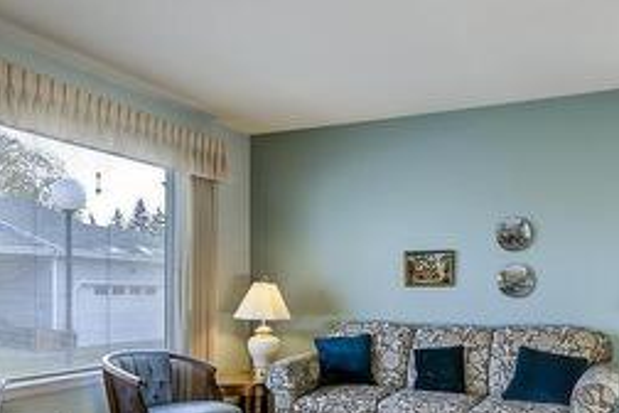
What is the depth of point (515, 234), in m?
4.438
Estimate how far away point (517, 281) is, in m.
4.441
